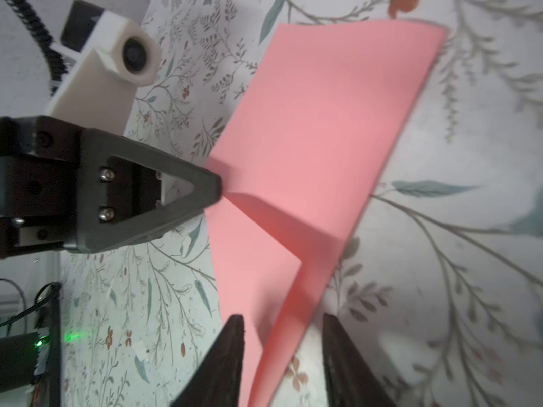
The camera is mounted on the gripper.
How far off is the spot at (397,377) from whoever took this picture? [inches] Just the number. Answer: 3.3
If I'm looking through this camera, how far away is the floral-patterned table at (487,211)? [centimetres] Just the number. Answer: 7.4
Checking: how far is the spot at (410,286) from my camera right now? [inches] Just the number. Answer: 3.4
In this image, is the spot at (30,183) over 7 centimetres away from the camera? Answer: Yes.
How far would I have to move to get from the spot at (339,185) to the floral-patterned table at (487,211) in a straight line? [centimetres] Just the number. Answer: 5.5
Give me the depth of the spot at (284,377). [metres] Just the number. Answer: 0.114
